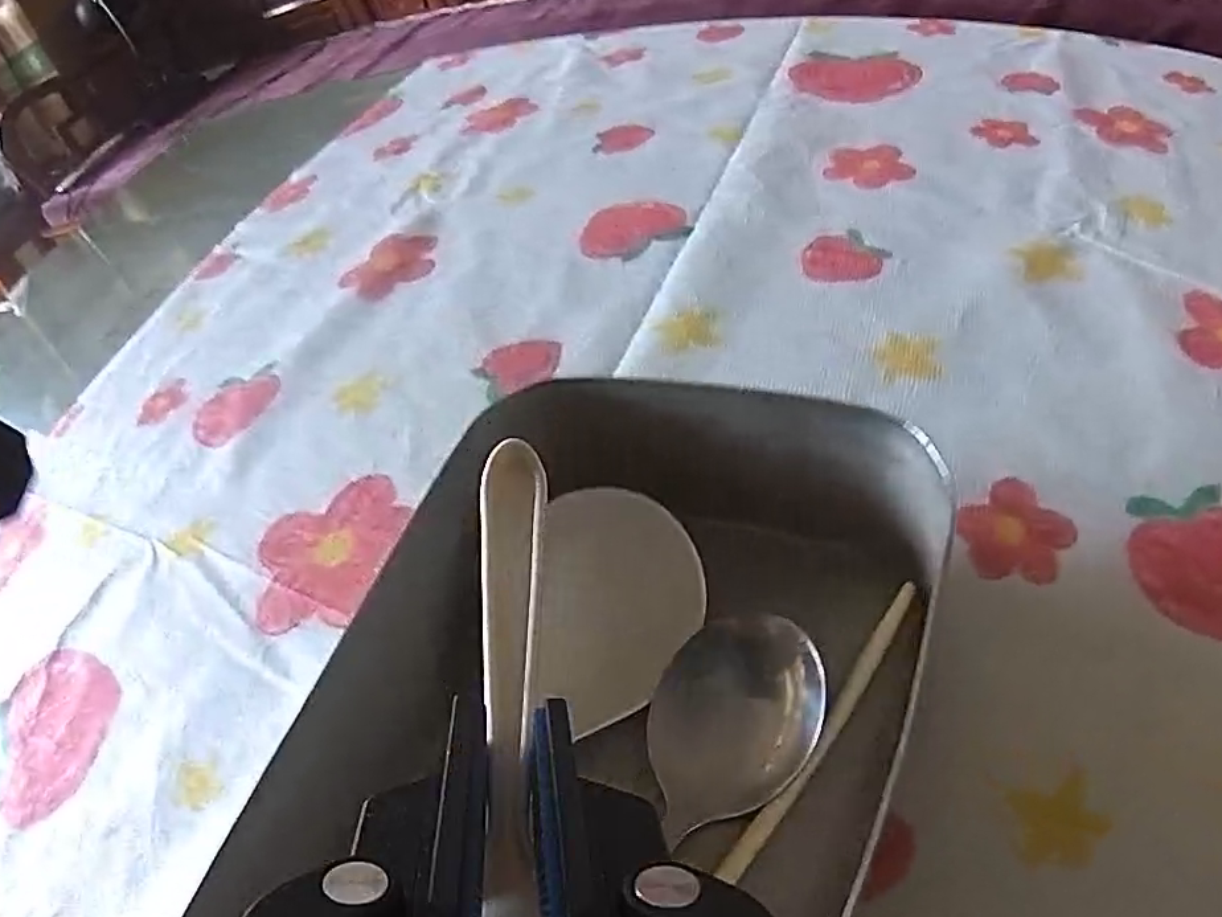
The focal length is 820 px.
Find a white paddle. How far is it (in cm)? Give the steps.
Location: (626, 586)
Endpoints: (613, 722), (630, 491)
Span in the image = sqrt((630 - 613)^2 + (722 - 491)^2) = 232 px
Actual span: about 5.8 cm
Distance from the camera = focal length * actual span / span in the image = 820 * 5.8 / 232 = 20.5 cm
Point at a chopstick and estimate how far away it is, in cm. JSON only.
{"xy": [872, 658], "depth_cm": 18.6}
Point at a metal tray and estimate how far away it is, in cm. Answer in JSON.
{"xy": [923, 480], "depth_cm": 16.1}
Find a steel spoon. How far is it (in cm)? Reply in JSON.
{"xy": [738, 705], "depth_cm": 17.7}
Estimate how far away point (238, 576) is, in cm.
29.0
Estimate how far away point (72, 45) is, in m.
1.35
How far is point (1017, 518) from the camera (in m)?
0.20
